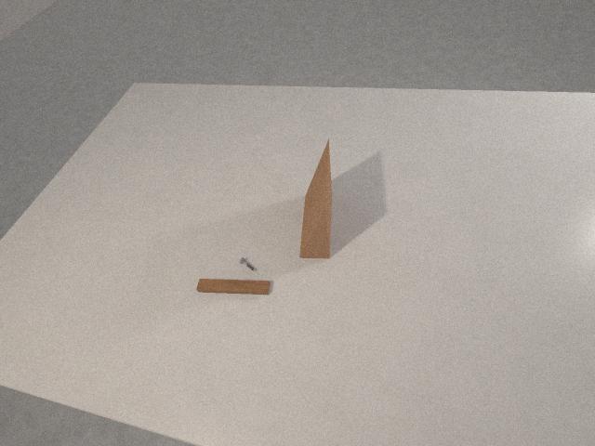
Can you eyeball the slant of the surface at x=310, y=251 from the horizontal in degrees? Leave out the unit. 90
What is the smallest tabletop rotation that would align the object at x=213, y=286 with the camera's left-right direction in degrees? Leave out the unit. 5
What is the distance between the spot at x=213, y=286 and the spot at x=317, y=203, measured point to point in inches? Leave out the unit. 9.2
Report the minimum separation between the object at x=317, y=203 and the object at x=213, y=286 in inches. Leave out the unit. 2.8
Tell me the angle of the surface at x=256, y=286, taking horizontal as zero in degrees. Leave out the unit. 1
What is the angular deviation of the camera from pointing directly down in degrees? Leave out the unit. 35
